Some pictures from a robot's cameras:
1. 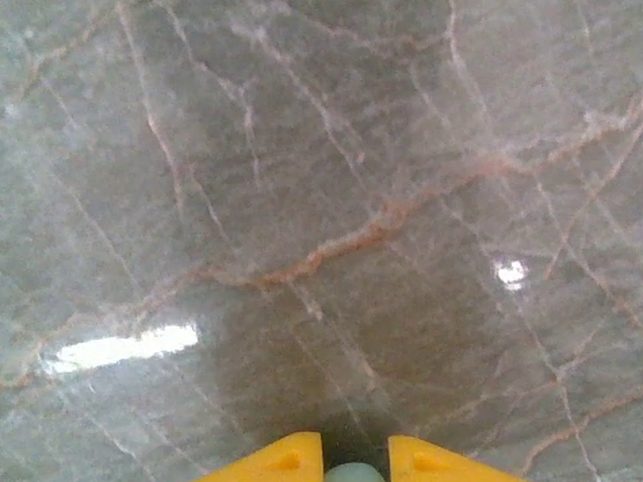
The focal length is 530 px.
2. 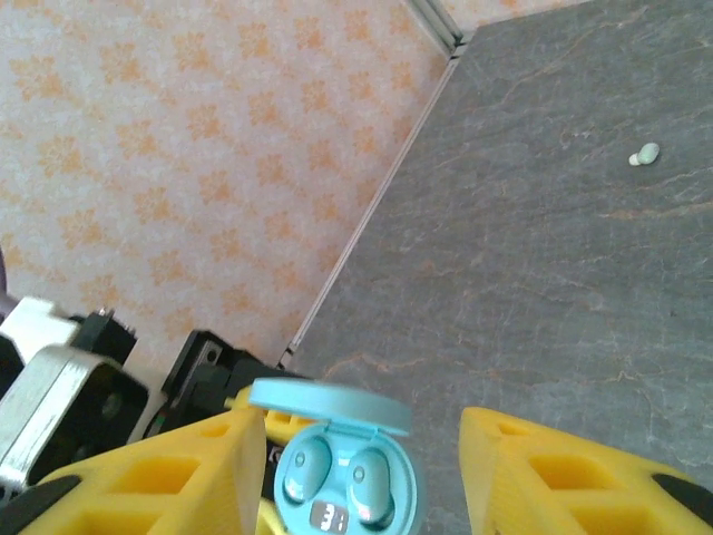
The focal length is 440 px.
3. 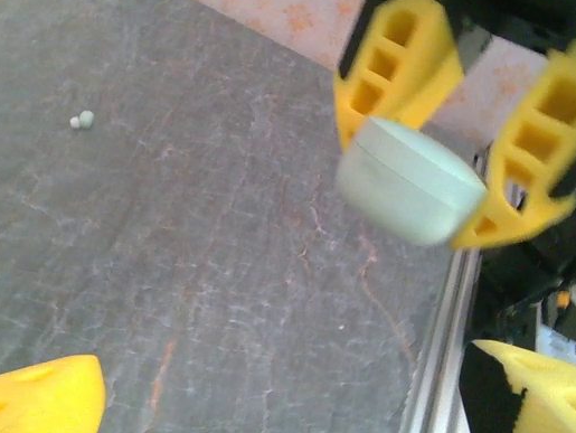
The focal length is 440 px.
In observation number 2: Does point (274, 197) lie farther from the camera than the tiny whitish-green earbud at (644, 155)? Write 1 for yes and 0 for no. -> 1
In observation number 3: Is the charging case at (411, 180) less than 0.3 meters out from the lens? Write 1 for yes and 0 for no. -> 1
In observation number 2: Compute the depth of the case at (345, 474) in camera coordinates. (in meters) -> About 0.150 meters
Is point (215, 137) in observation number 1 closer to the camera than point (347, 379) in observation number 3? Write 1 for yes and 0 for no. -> 1
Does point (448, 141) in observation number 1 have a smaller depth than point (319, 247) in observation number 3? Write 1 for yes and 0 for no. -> 1
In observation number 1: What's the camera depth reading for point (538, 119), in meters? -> About 0.071 meters
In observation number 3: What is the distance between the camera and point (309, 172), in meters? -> About 0.537 meters
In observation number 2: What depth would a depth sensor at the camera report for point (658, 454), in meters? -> About 0.336 meters
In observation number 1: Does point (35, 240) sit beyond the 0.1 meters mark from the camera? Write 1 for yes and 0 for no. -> 0
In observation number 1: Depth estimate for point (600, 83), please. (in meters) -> About 0.069 meters
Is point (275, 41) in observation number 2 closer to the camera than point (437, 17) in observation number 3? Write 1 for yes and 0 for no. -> 0
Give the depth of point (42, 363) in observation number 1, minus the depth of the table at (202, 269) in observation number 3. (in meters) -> -0.317 meters
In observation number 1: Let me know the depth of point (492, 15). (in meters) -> About 0.066 meters
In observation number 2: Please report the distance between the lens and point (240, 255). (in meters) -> About 0.717 meters
